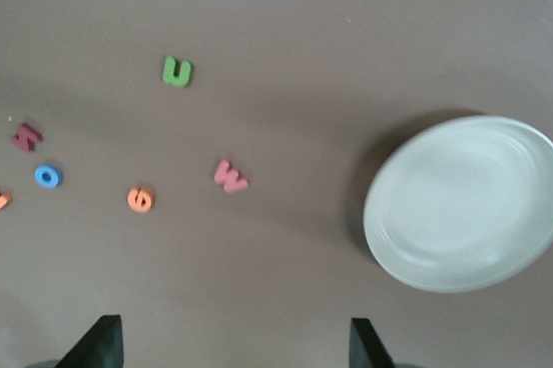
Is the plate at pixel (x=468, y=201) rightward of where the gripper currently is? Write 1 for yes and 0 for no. 1
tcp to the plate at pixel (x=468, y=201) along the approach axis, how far 24.1 cm forward.
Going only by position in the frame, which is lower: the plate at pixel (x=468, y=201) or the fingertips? The fingertips.
